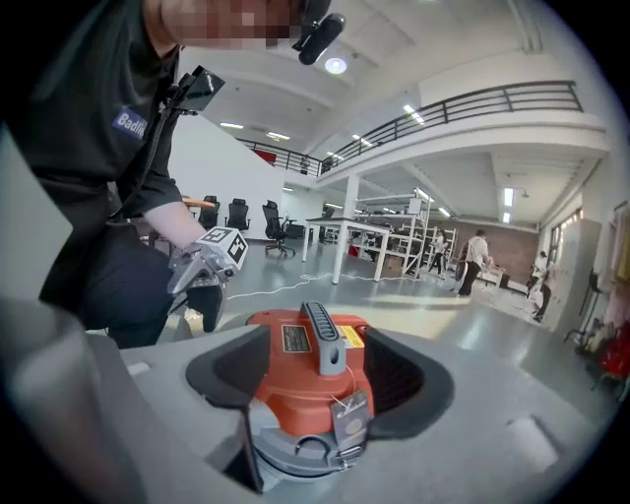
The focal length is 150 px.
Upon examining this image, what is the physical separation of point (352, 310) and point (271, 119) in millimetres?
8111

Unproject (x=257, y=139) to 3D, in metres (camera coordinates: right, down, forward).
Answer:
(-3.148, -5.949, 6.506)

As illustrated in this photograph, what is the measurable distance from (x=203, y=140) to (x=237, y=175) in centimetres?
134.0

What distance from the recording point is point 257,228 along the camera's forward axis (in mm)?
3925

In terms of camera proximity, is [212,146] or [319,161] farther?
[319,161]

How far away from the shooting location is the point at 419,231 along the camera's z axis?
9.961 ft

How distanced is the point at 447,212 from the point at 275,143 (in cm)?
897.3

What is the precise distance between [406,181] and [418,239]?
7.907 feet

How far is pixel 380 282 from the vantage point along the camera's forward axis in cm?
189.5

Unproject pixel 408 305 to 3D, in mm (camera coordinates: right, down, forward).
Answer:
(862, 517, 1226)

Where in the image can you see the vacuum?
(301, 379)

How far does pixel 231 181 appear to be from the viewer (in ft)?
10.874

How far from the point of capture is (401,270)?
9.287ft

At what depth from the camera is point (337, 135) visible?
576.0 centimetres

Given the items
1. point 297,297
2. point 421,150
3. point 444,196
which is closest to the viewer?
point 297,297

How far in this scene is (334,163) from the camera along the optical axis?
5492 mm

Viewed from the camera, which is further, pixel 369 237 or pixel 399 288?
pixel 369 237

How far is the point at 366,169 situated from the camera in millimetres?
3348
